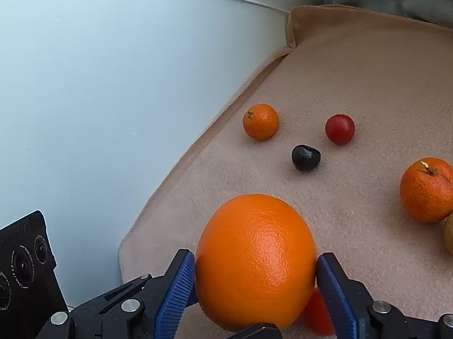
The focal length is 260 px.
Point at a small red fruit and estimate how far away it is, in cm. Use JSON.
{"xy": [339, 127], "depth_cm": 19.1}
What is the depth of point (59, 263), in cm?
26.4
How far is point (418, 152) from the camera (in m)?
0.159
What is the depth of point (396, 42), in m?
0.213
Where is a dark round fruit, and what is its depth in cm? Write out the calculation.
Location: (305, 157)
Endpoints: (291, 154), (318, 163)
Size in the image = sqrt((318 - 291)^2 + (163 - 154)^2) = 28 px
True size: about 2.3 cm
Distance = focal length * true size / size in the image = 260 * 2.3 / 28 = 21.4 cm
